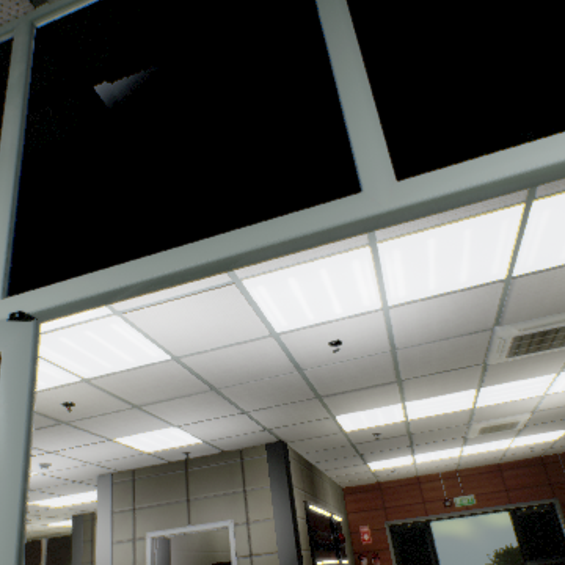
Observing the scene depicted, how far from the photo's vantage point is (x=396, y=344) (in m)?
5.10

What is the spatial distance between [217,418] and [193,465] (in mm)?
2129

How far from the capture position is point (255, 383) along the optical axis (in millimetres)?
5540

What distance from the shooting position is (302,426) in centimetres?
727

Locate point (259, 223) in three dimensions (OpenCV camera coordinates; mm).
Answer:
(-58, -131, 1237)

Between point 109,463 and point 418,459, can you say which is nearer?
point 109,463

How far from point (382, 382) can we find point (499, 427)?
3950 mm

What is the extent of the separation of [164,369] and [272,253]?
3.96 m

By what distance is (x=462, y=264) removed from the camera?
13.0 ft

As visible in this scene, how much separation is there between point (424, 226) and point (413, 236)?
0.35 feet

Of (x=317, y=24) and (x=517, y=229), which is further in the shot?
(x=517, y=229)

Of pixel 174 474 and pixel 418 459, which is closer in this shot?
pixel 174 474

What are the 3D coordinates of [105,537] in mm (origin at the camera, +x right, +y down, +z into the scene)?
(-2990, 4309, 7788)

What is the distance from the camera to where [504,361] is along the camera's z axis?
5.95m

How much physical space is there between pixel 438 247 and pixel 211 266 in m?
2.79

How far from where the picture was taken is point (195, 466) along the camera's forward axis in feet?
26.3

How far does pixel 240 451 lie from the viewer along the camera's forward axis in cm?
796

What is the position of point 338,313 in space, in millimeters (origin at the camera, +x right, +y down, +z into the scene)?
(470, 292, 4358)

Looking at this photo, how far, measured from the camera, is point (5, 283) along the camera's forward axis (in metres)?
1.40

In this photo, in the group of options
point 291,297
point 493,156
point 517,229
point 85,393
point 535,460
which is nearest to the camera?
point 493,156

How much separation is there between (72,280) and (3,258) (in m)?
0.28

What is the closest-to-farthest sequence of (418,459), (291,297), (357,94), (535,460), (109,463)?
(357,94) → (291,297) → (109,463) → (418,459) → (535,460)

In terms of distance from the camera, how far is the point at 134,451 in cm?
735
